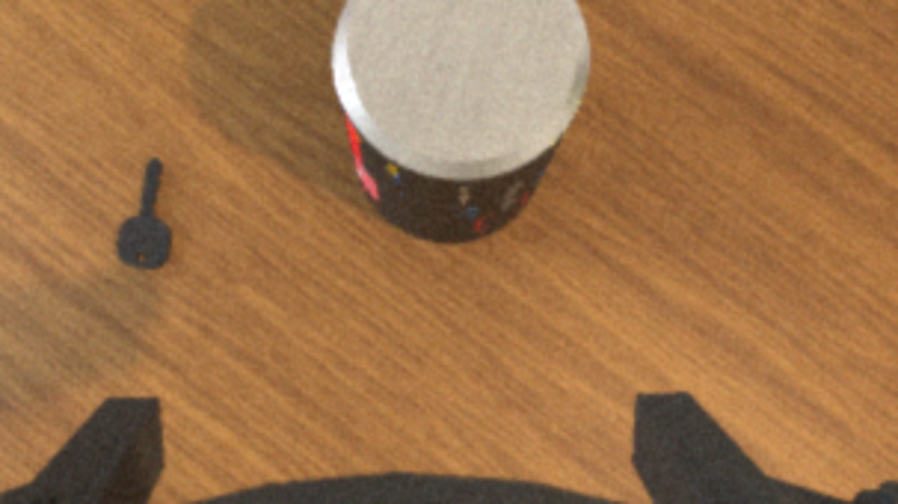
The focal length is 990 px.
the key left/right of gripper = left
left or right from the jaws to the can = right
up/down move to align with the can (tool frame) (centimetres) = up by 4.5
